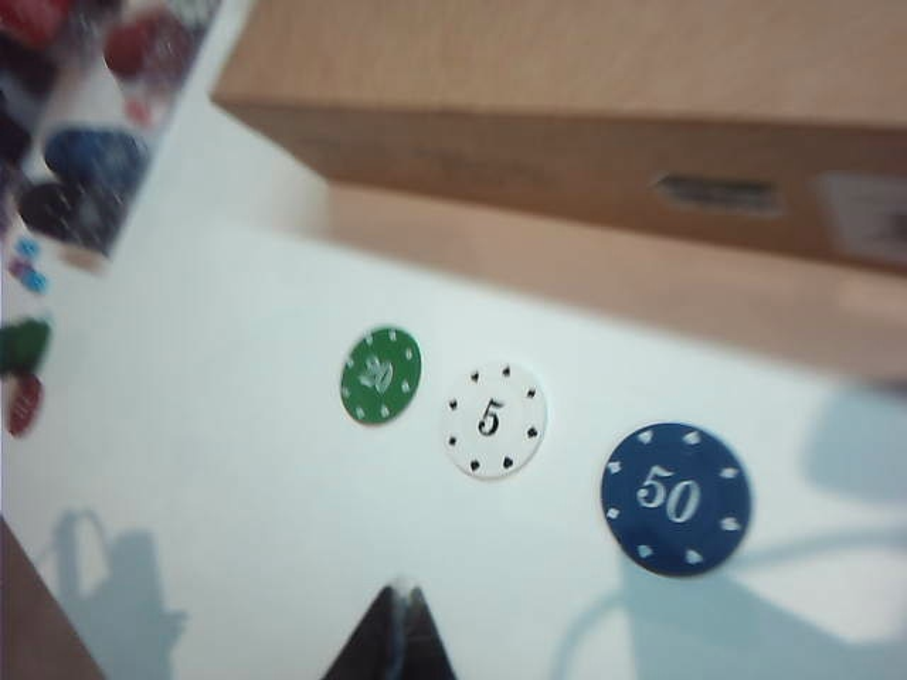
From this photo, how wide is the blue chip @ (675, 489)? 4 cm
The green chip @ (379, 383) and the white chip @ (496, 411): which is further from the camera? the green chip
